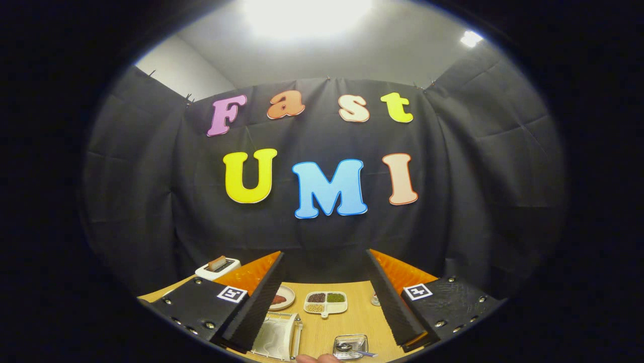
Depth comparison of the point at x=252, y=302 and the point at x=223, y=228: the farther is the point at x=223, y=228.
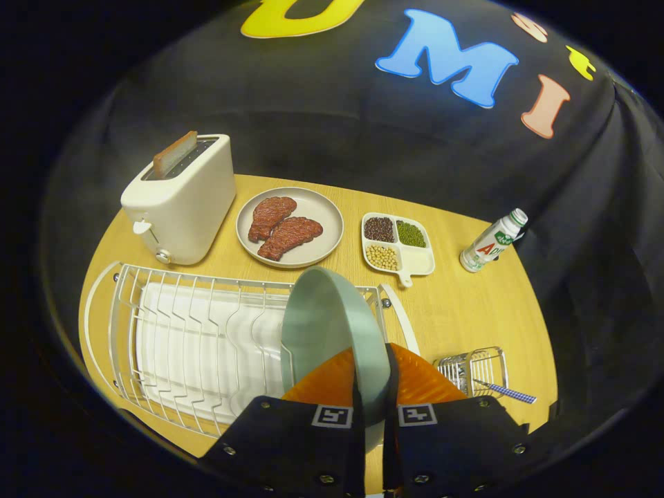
Depth comparison of the point at x=279, y=220 and the point at x=425, y=335: the farther is the point at x=279, y=220.
